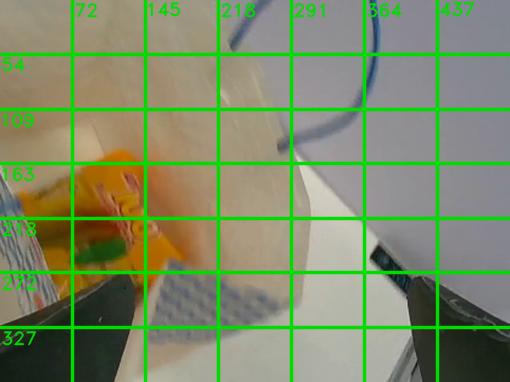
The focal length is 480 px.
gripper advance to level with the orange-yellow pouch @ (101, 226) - 7.4 inches.
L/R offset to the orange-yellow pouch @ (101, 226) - Left 6.4 inches.
